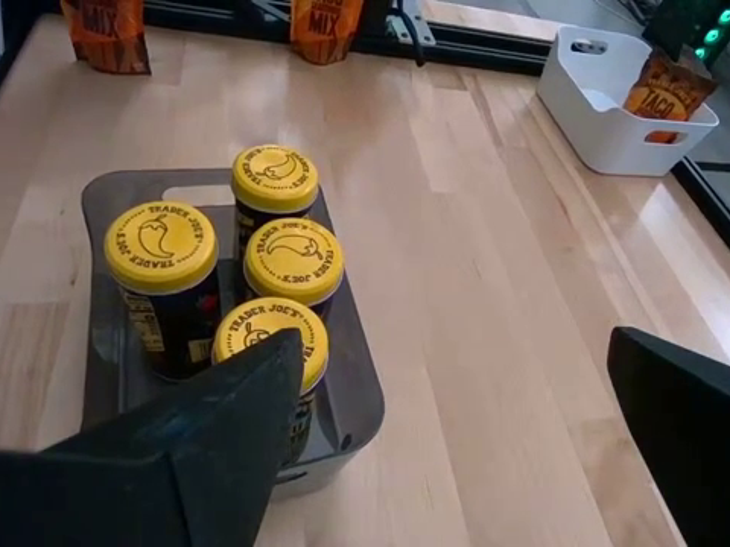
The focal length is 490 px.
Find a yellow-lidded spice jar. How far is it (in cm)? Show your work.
Location: (295, 259)
Opposite edges: (247, 247), (343, 276)
Size in pixels = √((343 - 247)² + (276 - 247)²) = 100 px
Real size ≈ 5.0 cm
Distance = focal length × real size / size in pixels = 490 × 5.0 / 100 = 24.5 cm
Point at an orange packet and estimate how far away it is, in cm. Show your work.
Location: (333, 32)
Opposite edges: (291, 32), (355, 32)
Size in pixels = 355 - 291 = 64 px
Real size ≈ 7.3 cm
Distance = focal length × real size / size in pixels = 490 × 7.3 / 64 = 55.9 cm
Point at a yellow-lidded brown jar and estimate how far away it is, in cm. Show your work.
Location: (160, 237)
Opposite edges: (126, 305), (214, 272)
Size in pixels = √((214 - 126)² + (305 - 272)²) = 94 px
Real size ≈ 4.5 cm
Distance = focal length × real size / size in pixels = 490 × 4.5 / 94 = 23.5 cm
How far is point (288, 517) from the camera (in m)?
0.276
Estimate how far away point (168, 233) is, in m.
0.240
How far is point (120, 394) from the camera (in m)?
0.291
